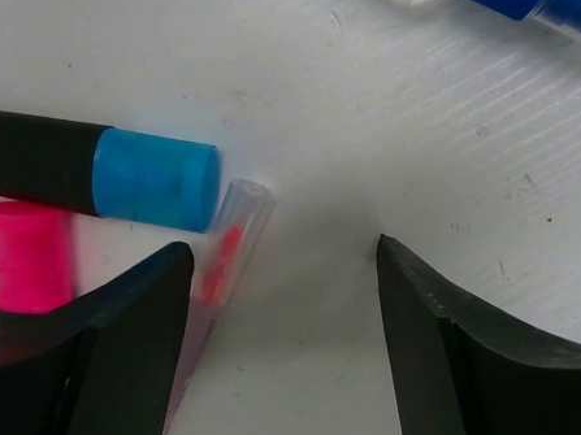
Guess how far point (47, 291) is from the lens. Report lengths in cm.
16.0
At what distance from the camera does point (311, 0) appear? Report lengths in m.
0.134
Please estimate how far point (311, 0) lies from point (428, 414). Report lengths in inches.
4.1
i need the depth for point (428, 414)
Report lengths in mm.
91
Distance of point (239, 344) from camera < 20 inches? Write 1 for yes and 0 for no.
1
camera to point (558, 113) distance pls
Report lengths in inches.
5.2
